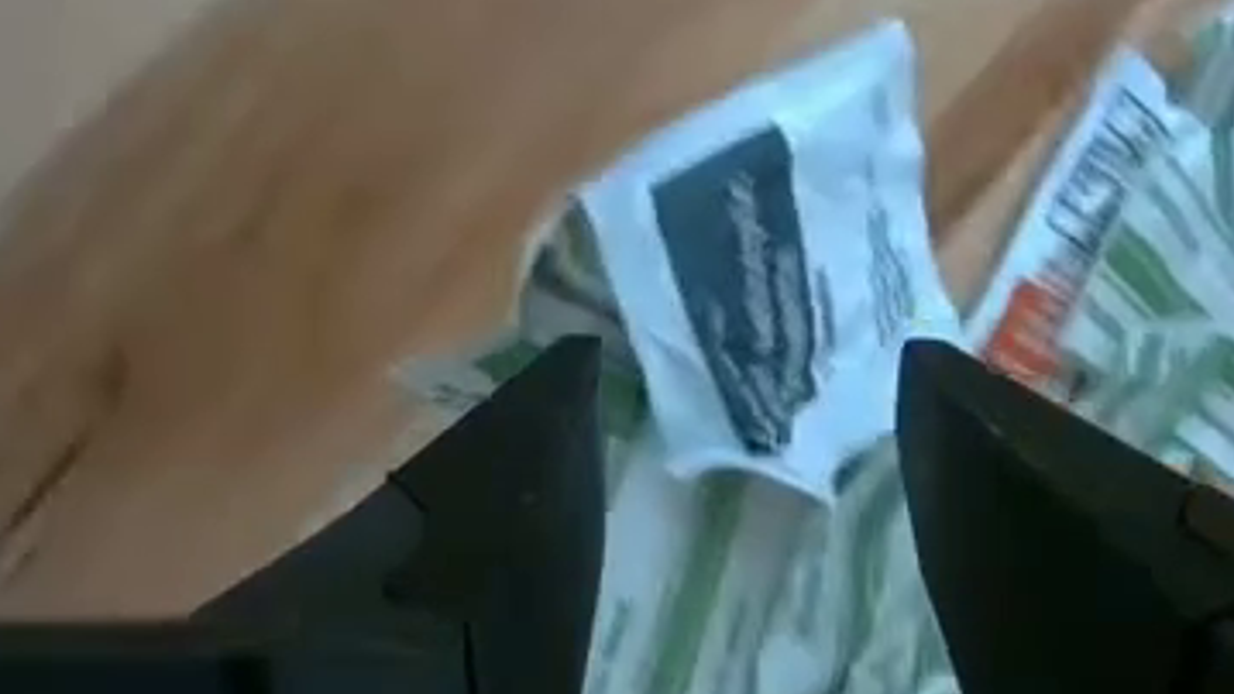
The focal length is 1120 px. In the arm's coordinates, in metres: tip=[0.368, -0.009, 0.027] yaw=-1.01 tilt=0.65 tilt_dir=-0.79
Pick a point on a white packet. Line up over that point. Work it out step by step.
White packet: pixel (761, 207)
Going straight down, the gripper lands at: (672, 355)
Gap right in the picture ≈ 0.011 m
Gap up in the picture ≈ 0.016 m
Picture right, in the arm's axes = (cos(yaw), sin(yaw)) = (cos(-1.01), sin(-1.01)) = (0.532, -0.847)
Picture up, in the arm's axes = (-sin(yaw), cos(yaw)) = (0.847, 0.532)
Move = gap right × picture right + gap up × picture up = 0.011 × (0.532, -0.847) + 0.016 × (0.847, 0.532) = (0.019, -0.001) m
Target = tip + move = (0.368, -0.009) + (0.019, -0.001) = (0.387, -0.010) m
Length of the move = √(0.019² + (-0.001)²) = 0.019 m
Lined up before moving (within 0.02 m)? 0.019 < 0.02, so yes
